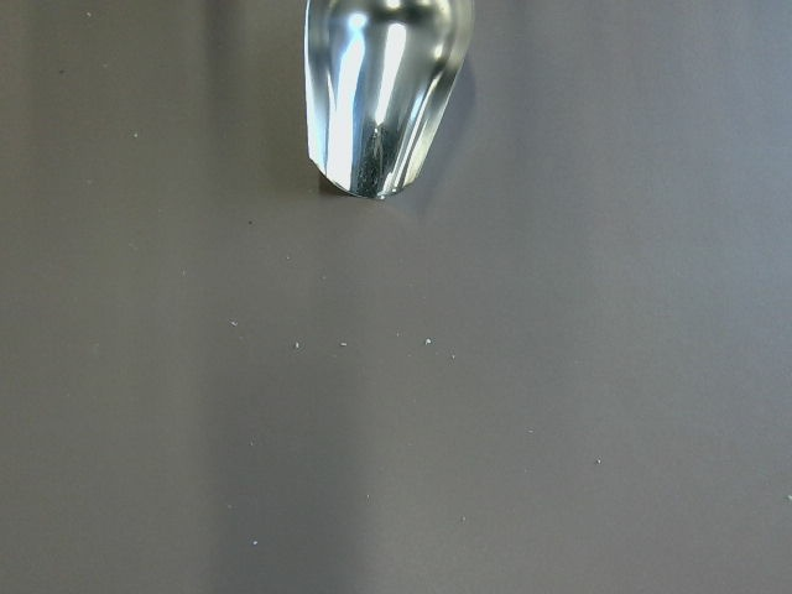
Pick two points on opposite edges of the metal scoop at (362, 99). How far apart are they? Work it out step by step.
Actual span ~ 8.3 cm
Edge pixels: (306, 99), (449, 99)
Apparent span = 449 - 306 = 143 px
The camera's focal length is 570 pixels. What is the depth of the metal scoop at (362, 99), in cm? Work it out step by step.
Distance = focal length * actual span / apparent span = 570 * 8.3 / 143 = 33.1 cm
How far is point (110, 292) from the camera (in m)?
0.363
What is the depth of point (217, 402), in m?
0.351
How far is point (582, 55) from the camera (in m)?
0.353
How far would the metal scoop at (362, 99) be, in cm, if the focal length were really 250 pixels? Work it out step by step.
Distance = focal length * actual span / apparent span = 250 * 8.3 / 143 = 14.5 cm
